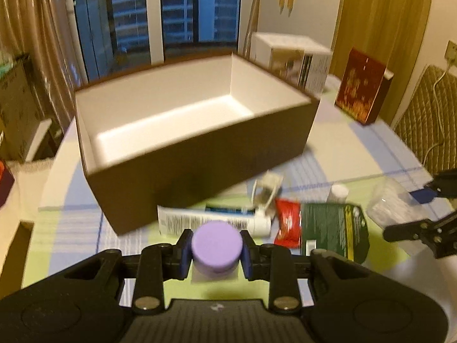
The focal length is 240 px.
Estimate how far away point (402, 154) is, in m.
0.438
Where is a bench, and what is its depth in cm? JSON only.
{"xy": [365, 152], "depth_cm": 43.6}
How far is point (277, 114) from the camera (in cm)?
30.1
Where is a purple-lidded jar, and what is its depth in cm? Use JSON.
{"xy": [216, 244], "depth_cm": 12.0}
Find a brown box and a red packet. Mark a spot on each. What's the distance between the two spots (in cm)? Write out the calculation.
Brown box: pixel (191, 152), depth: about 26.4 cm
Red packet: pixel (287, 225), depth: about 28.8 cm
Difference across the image: about 14.8 cm
Depth difference = 28.8 - 26.4 = 2.4 cm
Total distance = sqrt(difference across the image^2 + depth difference^2) = sqrt(14.8^2 + 2.4^2) = 15.0 cm
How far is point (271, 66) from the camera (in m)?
0.507
